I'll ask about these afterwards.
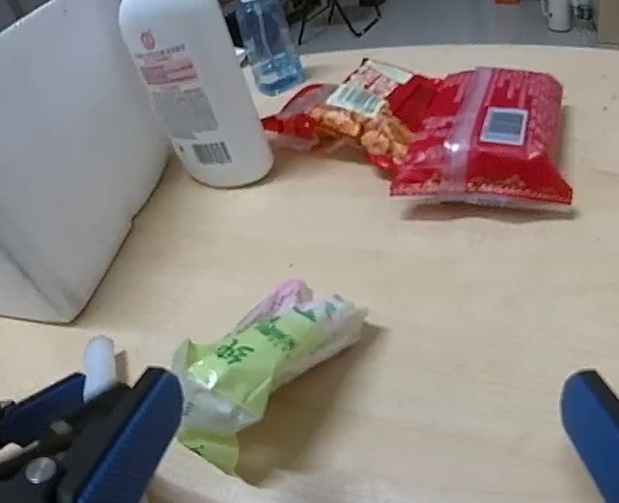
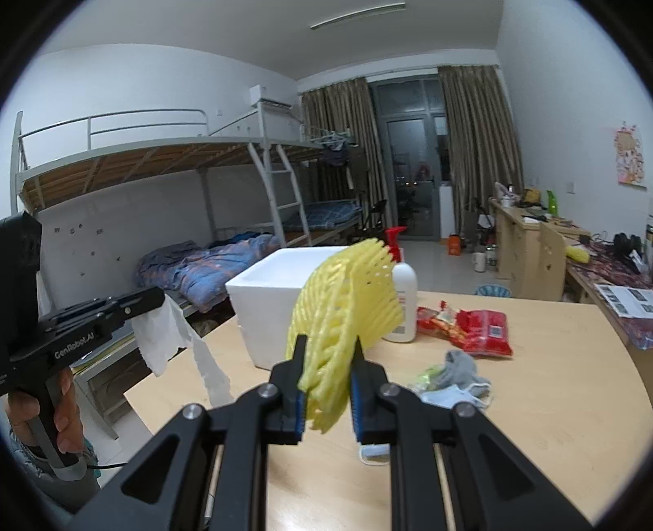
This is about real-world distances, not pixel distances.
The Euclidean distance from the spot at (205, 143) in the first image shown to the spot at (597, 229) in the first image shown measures 225 mm.
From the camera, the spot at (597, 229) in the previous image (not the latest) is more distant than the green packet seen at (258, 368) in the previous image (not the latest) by 47 mm.
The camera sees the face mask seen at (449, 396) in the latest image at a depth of 231 mm.
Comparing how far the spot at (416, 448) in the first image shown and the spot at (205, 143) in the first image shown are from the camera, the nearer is the spot at (416, 448) in the first image shown.
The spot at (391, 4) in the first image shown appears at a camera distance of 2884 mm.
